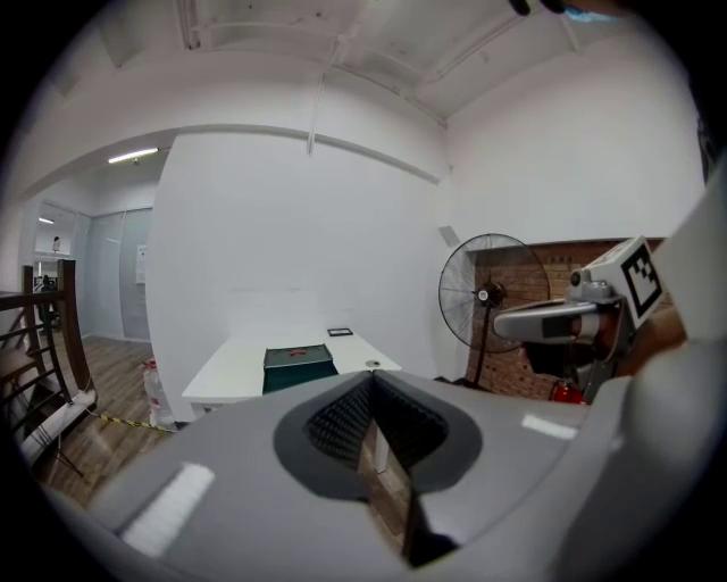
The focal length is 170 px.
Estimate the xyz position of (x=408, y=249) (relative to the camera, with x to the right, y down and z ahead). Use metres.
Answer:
(0.348, -0.325, 1.334)

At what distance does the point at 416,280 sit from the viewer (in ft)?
4.56

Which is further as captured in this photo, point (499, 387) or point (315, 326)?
point (499, 387)

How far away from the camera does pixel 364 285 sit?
118.2 centimetres

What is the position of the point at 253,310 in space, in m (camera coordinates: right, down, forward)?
(-0.640, 0.121, 0.884)

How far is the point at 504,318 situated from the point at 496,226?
1476 millimetres

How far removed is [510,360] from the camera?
1135 mm

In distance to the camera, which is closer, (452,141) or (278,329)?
(278,329)

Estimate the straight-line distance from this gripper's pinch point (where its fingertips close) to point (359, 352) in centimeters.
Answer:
72.5

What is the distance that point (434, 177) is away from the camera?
1.39m

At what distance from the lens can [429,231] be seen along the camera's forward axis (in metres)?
1.43

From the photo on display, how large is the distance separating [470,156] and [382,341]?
191.0 cm

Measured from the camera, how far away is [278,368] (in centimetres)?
48.8

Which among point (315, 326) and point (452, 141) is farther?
point (452, 141)

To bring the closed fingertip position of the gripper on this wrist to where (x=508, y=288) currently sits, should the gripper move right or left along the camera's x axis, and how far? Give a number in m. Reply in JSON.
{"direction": "right", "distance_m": 1.139}

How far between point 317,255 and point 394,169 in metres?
0.97

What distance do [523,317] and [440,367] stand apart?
1798mm

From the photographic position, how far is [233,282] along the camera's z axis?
0.83 meters

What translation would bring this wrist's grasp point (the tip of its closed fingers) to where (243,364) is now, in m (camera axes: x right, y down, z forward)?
(-0.492, 0.244, 0.460)

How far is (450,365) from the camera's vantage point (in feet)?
5.12

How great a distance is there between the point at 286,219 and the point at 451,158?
1.76 metres

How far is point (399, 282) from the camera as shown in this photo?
1.31 m

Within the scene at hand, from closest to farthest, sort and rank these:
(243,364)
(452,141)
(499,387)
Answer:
(243,364) → (499,387) → (452,141)

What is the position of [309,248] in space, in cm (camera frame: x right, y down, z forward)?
(-33.9, -25.5, 100.4)

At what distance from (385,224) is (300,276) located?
28.30 inches

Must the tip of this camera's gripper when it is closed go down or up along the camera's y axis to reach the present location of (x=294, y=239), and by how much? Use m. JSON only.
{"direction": "up", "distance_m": 0.357}

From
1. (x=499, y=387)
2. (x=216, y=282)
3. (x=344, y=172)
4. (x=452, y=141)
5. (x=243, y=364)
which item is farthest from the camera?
(x=452, y=141)
